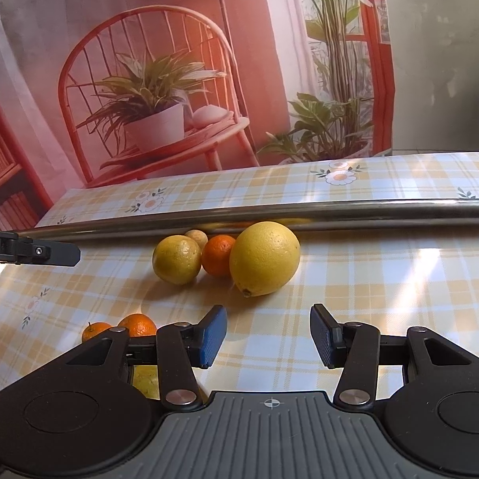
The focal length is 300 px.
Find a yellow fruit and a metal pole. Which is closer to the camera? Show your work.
Yellow fruit: pixel (265, 253), depth ≈ 21.9 cm
Metal pole: pixel (390, 212), depth ≈ 25.4 cm
Compare the depths: 21.9 < 25.4
Closer to the camera: yellow fruit
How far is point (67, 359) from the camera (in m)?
0.063
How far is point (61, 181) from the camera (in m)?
0.560
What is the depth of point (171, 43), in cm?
49.5
